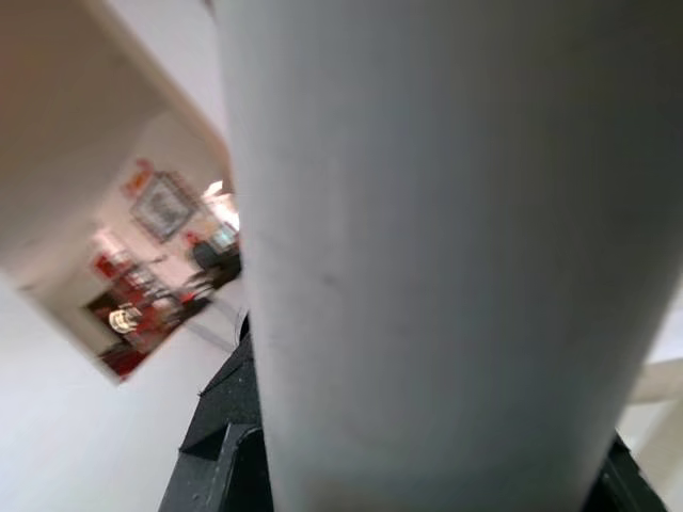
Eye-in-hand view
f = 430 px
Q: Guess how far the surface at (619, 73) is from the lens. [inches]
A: About 1.7 in
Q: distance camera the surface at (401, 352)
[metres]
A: About 0.052 m
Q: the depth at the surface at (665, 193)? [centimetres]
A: About 4.7 cm
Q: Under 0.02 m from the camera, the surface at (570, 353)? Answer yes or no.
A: No
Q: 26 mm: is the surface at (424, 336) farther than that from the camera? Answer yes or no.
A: Yes
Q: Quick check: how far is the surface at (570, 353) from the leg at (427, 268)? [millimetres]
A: About 22 mm
